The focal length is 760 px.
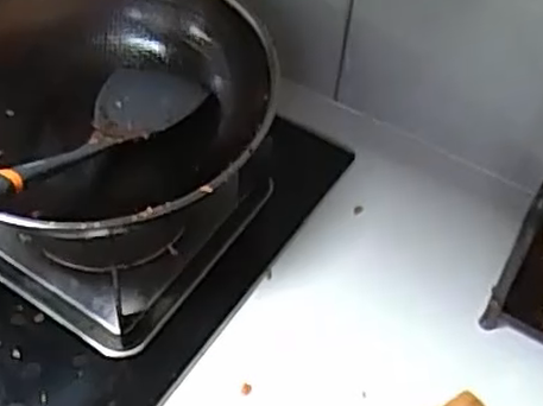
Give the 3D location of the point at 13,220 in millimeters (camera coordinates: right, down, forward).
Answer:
(-179, 12, 514)

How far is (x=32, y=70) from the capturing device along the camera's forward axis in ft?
2.217

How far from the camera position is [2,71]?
2.186 ft

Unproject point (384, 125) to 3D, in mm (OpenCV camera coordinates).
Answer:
(112, -80, 775)

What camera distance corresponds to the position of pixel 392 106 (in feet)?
2.499

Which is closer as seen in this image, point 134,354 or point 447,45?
point 134,354

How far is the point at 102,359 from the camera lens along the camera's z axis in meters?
0.607

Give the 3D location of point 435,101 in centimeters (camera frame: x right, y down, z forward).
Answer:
(15.6, -9.9, 73.8)

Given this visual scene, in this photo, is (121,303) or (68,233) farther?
(121,303)

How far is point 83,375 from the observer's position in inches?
23.55

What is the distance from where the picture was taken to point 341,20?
0.744 meters

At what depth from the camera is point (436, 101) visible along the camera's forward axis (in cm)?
73.6

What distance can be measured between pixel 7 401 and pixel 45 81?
0.925 feet

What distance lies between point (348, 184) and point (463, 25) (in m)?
0.180

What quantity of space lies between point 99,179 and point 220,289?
0.139 meters

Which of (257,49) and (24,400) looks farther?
(257,49)

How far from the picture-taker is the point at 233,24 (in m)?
0.697

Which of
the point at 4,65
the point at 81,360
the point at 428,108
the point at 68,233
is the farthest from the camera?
the point at 428,108

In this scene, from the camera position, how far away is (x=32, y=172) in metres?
0.552

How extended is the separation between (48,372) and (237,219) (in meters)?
0.209

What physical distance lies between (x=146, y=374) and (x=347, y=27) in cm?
37.1

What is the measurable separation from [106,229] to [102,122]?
0.161 meters

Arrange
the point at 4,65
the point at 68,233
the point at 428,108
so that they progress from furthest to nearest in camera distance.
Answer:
the point at 428,108 > the point at 4,65 > the point at 68,233
